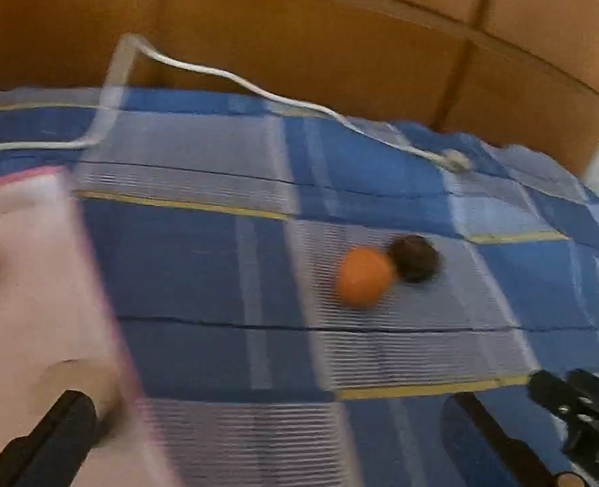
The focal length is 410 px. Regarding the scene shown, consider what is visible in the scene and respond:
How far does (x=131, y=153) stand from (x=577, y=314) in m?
0.451

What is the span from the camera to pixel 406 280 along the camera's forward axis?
0.307m

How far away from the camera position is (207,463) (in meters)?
0.170

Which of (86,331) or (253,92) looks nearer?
(86,331)

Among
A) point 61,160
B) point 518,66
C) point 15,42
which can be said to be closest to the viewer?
point 61,160

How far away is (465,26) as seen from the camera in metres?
0.458

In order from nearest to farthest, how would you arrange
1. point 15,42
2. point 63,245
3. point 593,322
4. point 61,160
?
point 63,245 → point 61,160 → point 593,322 → point 15,42

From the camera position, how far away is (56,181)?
0.245m

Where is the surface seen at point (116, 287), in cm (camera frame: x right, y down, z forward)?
(-11.1, 2.6, 23.1)

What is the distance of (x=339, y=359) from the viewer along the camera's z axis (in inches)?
9.41

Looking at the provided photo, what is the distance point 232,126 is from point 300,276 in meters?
0.199

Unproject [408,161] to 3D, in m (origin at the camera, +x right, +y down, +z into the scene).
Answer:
(0.111, -0.084, 0.402)

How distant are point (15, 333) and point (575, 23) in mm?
742

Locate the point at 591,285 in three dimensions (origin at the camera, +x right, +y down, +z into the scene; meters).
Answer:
(0.315, 0.038, 0.360)

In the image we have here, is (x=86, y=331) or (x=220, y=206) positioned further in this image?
(x=220, y=206)

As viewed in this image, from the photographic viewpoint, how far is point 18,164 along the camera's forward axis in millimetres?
285

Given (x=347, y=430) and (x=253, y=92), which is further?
(x=253, y=92)

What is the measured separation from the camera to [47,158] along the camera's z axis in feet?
0.977

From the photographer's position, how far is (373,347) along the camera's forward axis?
0.253 meters

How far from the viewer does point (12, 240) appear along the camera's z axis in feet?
0.743

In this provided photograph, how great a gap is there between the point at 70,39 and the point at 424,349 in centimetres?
48.3

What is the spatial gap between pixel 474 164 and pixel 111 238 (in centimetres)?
44.8

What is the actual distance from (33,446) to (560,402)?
0.725 feet
